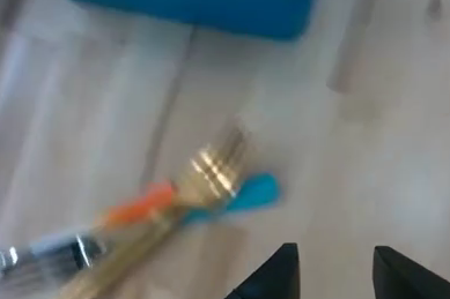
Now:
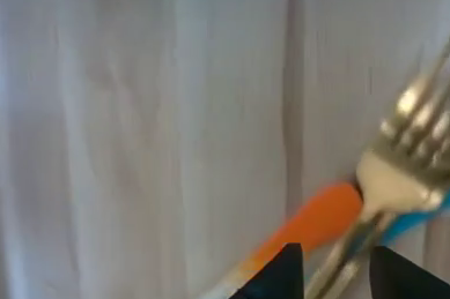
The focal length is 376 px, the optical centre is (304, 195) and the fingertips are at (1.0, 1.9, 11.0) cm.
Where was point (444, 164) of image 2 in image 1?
[223, 187]
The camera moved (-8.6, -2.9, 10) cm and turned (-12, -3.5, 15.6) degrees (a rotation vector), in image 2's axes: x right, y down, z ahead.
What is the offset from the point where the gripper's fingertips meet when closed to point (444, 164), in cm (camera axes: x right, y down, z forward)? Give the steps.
Match in image 1: (223, 187)
Lens distortion: small
Corrected for the turn = (223, 187) rotated by (12, 3.5, -15.6) degrees = (235, 128)
Disparity in x = 235 - 444 = -209 px
Pixels from centre = 235 - 304 = -69 px
Depth = (focal length · move right - pixels from centre · move ahead) / disparity = (376 · (-8.6) - (-69) · 10) / (-209) = (-3233.6 - (-690)) / (-209) = -2543.6 / (-209) = 12.2 cm
Right of the camera = (x - centre x) · depth / focal length = (444 - 304) · 12.2 / 376 = 4.5 cm
Down from the camera = (y - centre y) · depth / focal length = (164 - 195) · 12.2 / 376 = -1.0 cm
Offset = (right, down, depth) - fingertips = (4.5, -1.0, 12.2) - (1.0, 1.9, 11.0) = (3.5, -2.9, 1.2) cm
Between the fingers? no
